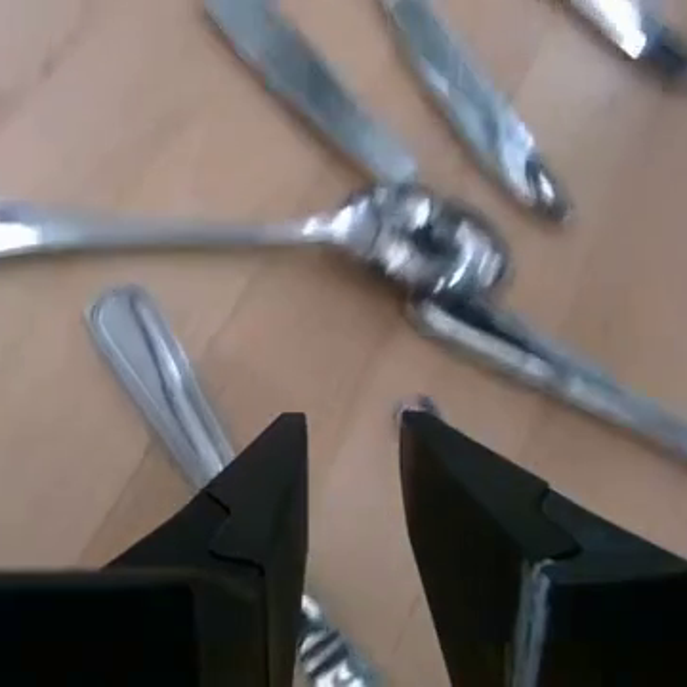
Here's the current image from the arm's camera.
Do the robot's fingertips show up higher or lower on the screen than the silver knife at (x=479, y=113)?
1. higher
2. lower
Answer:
2
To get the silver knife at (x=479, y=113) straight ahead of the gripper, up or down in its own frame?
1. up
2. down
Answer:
1
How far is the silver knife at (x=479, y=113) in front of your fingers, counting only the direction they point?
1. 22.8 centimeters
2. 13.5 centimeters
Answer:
2
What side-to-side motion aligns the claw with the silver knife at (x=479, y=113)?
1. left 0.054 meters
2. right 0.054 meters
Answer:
2
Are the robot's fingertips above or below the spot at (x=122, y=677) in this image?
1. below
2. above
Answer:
2
